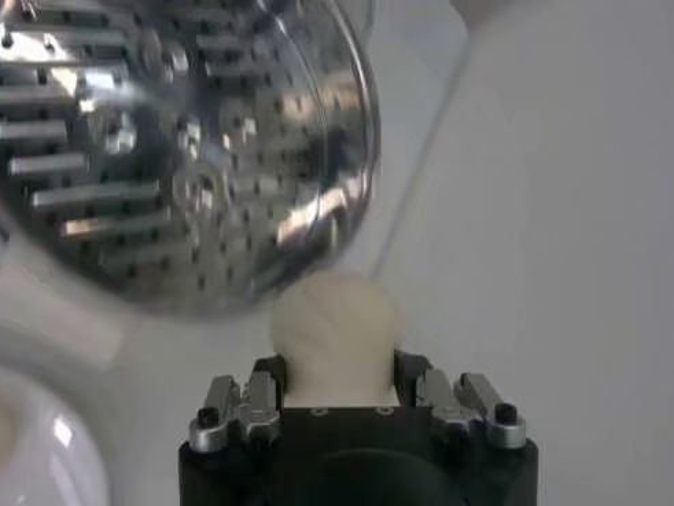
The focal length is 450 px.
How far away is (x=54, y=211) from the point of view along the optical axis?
29.9 centimetres

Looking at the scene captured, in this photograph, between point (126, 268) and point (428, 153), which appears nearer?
point (126, 268)

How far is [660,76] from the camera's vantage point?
1.678 feet

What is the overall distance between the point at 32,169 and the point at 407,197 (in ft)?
1.716

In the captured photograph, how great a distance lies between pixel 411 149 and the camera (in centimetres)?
72.3

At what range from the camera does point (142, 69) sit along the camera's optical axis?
34.2 cm

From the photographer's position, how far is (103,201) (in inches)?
12.56

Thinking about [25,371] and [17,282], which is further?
[25,371]

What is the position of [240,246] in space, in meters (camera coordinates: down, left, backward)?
(-0.005, 0.081, -0.380)

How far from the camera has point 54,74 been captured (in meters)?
0.305

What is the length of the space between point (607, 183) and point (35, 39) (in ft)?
1.739

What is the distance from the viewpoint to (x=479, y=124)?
2.272 ft

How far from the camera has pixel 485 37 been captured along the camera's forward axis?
2.658 feet

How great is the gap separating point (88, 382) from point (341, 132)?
0.342 metres

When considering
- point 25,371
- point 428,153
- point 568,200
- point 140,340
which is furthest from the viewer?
point 428,153

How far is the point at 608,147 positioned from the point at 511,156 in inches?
4.82

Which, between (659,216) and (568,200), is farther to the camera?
(568,200)

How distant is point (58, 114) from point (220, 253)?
15.1 cm

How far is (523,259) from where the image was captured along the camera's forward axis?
509 millimetres

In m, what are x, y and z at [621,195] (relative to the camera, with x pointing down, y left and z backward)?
(-0.058, -0.288, -0.467)

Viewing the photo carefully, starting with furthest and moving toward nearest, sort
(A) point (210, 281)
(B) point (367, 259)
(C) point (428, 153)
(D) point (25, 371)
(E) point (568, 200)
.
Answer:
(C) point (428, 153), (B) point (367, 259), (E) point (568, 200), (D) point (25, 371), (A) point (210, 281)

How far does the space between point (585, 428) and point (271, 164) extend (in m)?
0.343

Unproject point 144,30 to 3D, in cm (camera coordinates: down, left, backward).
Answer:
(-17.1, 14.9, -34.5)
